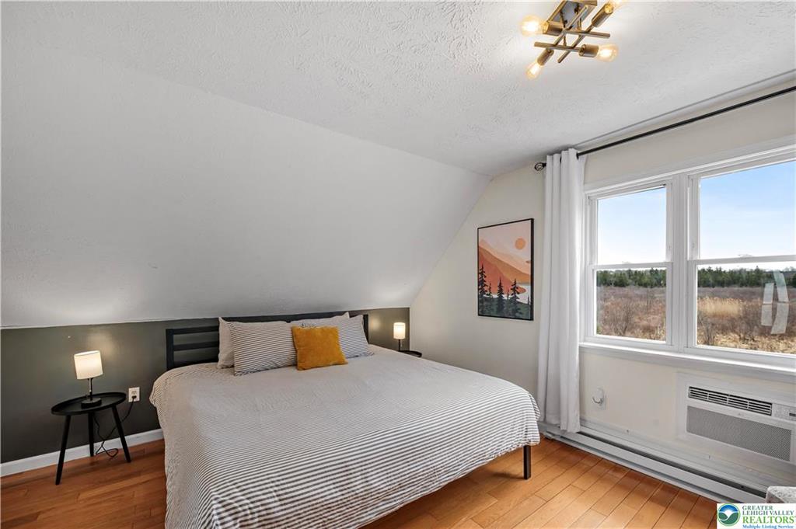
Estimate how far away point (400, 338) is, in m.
3.724
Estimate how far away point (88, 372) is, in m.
2.090
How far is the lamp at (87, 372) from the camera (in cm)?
215.7
